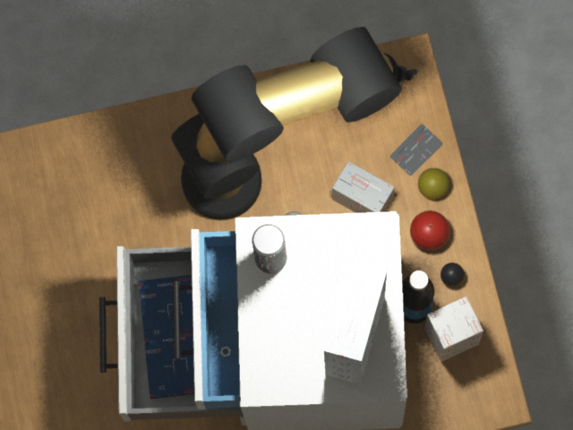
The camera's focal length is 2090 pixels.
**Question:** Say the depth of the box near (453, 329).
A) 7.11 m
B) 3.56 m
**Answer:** B) 3.56 m

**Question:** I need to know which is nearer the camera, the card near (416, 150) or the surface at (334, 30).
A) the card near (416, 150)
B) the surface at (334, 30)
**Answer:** A) the card near (416, 150)

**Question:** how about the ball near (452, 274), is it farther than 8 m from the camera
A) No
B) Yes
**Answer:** A) No

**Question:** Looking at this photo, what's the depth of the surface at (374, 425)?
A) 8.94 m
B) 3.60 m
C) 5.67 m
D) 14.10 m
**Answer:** B) 3.60 m

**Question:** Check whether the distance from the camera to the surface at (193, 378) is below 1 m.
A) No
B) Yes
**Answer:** A) No

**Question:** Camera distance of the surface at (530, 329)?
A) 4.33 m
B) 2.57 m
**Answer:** A) 4.33 m

